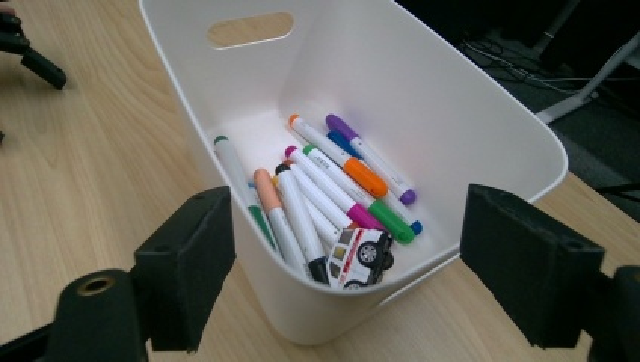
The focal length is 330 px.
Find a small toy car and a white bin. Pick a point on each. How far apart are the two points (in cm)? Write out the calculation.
Small toy car: pixel (361, 257), depth ≈ 26.8 cm
White bin: pixel (361, 65), depth ≈ 31.5 cm
Gap across the image ≈ 17.3 cm
Depth gap = 31.5 - 26.8 = 4.7 cm
Distance = √(gap across the image² + depth gap²) = √(17.3² + 4.7²) = 17.9 cm
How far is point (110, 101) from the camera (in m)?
0.356
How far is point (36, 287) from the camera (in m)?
0.238
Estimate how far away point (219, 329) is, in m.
0.239
